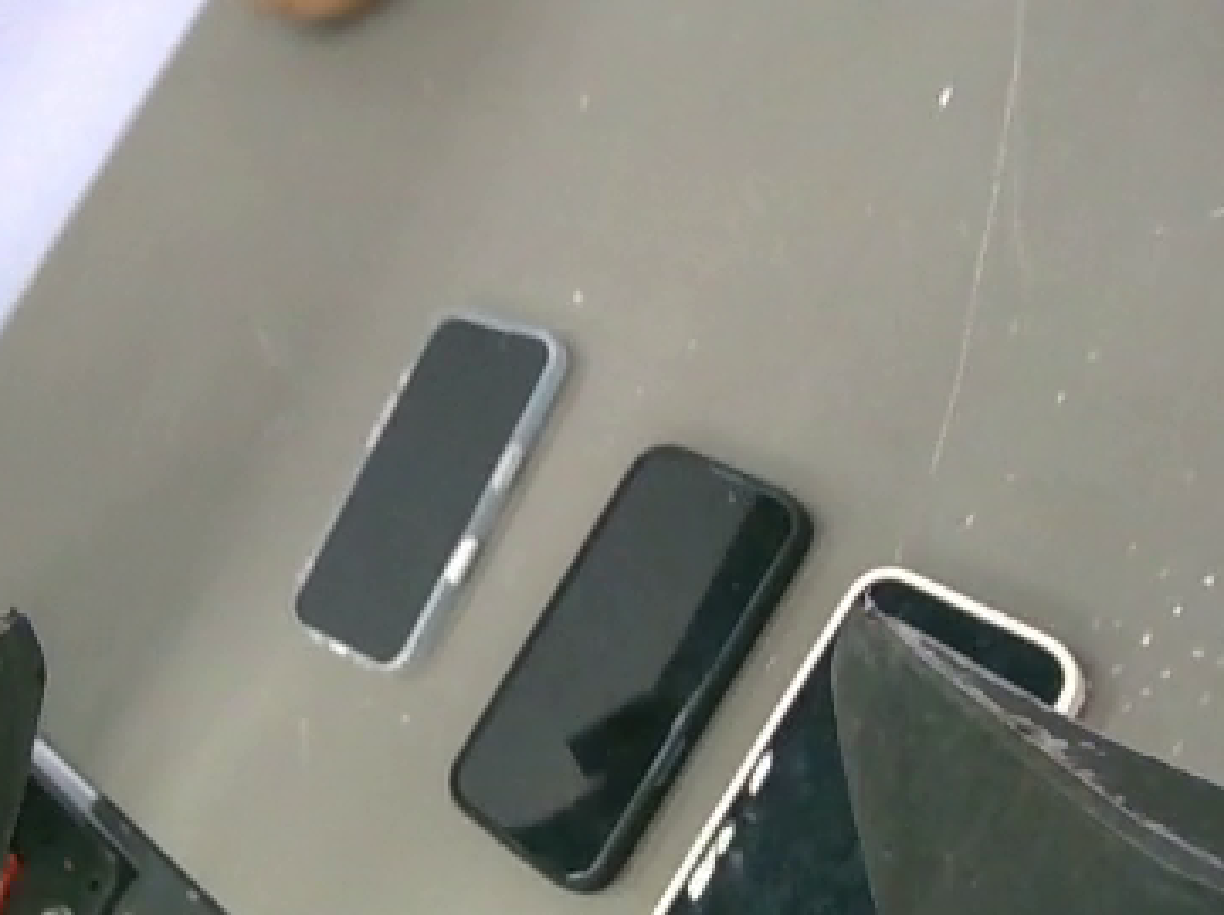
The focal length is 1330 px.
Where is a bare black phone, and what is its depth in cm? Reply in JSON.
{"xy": [632, 655], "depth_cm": 45.8}
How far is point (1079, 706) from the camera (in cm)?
37.2
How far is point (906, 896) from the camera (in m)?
0.124
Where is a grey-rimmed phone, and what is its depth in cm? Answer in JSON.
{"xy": [432, 489], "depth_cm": 53.9}
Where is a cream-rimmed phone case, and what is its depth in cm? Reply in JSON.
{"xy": [778, 896], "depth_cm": 39.1}
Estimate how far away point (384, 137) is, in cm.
67.4
